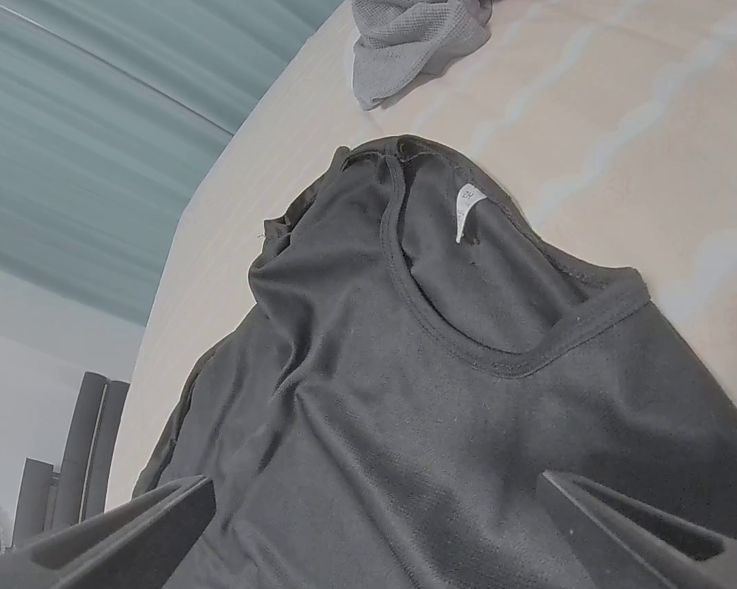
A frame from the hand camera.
| sensor-to-spot at (75, 271) distance | 178 centimetres |
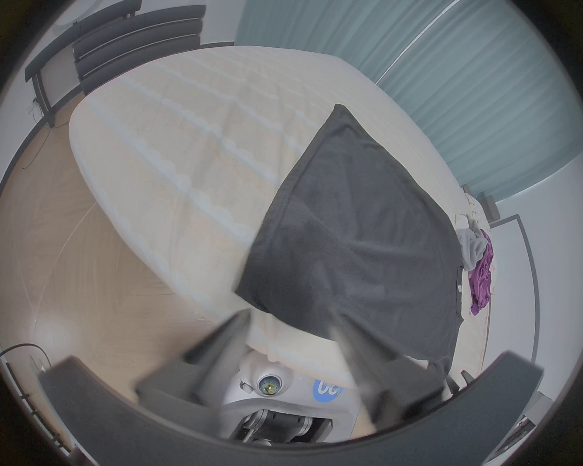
| sensor-to-spot at (312, 240) distance | 17 centimetres |
